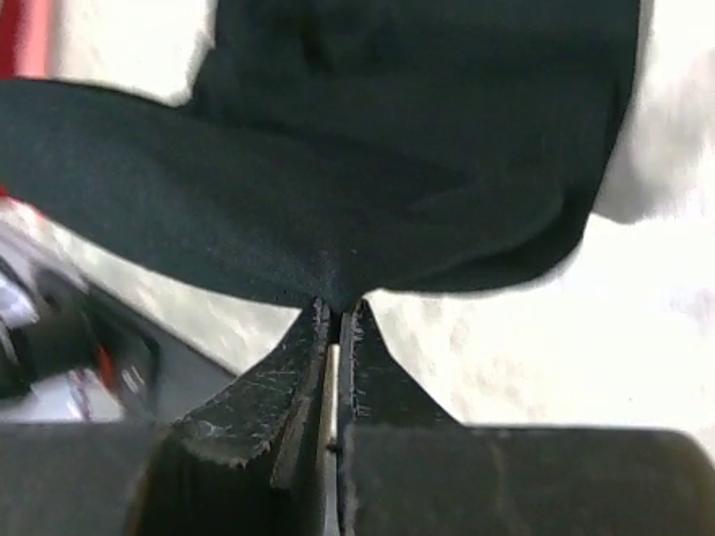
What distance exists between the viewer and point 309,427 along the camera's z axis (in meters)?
0.080

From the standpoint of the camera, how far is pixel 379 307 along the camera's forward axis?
353 millimetres

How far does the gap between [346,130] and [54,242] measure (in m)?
0.396

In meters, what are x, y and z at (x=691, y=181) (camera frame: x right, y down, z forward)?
(0.125, -0.033, 0.236)

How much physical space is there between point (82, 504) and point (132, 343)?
1.695 ft

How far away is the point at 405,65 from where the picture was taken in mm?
294

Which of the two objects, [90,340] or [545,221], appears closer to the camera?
[545,221]

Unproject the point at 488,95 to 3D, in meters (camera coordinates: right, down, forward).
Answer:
(0.056, -0.074, 0.267)

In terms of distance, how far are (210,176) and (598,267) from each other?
0.166 meters

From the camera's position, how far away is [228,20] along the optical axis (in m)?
0.359

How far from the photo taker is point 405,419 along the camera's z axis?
8.0 centimetres

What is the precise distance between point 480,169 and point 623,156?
0.186 feet

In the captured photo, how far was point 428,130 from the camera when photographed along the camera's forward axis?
11.15 inches

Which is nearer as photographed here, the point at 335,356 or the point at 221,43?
the point at 335,356

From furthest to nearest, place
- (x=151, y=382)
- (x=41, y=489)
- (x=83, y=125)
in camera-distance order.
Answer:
1. (x=151, y=382)
2. (x=83, y=125)
3. (x=41, y=489)

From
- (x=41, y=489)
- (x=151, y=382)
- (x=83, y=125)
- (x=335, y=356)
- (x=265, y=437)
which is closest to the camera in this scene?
(x=41, y=489)

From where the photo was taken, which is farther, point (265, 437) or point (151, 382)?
point (151, 382)

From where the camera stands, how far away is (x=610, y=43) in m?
0.239

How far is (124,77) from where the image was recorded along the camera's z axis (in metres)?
0.458

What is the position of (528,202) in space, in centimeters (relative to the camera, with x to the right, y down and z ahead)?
(6.6, -2.5, 24.3)

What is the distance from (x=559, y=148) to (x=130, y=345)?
0.393 meters

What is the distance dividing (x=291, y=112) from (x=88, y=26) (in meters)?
0.242

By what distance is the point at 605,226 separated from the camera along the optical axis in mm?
261
